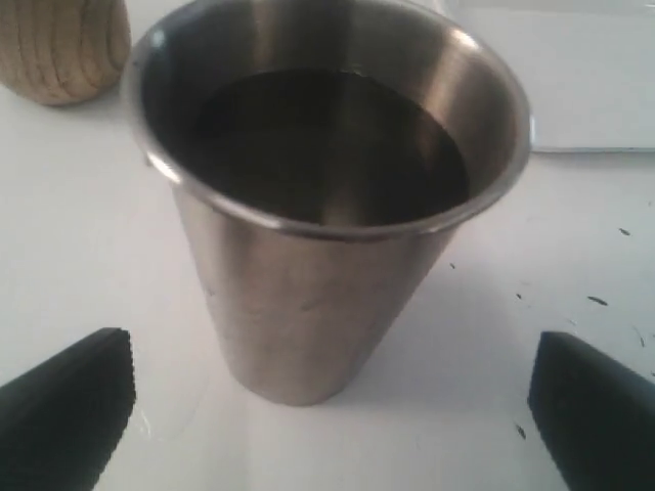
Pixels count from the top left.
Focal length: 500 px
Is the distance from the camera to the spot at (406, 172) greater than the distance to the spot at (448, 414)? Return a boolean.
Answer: False
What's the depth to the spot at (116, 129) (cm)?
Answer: 26.2 centimeters
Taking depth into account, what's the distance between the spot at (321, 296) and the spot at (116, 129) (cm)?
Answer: 20.0 centimeters
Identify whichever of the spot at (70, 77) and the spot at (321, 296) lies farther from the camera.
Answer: The spot at (70, 77)
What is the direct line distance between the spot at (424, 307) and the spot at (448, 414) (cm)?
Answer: 4.6 centimeters
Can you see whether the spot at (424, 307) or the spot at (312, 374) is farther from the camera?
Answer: The spot at (424, 307)
